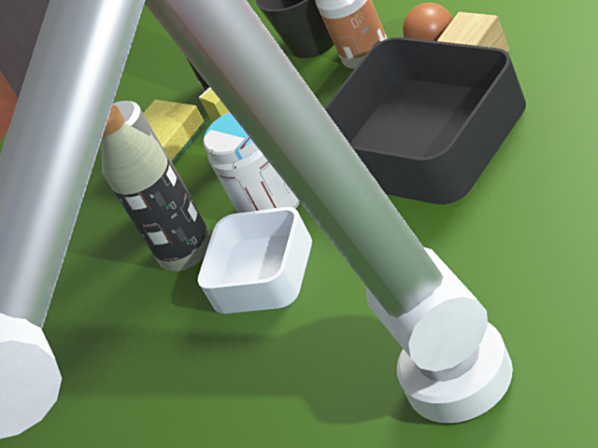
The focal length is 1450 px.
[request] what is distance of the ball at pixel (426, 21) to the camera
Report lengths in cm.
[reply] about 153 centimeters
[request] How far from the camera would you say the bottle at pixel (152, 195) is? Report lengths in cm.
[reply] about 141 centimeters
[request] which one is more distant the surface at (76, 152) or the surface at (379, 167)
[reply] the surface at (379, 167)
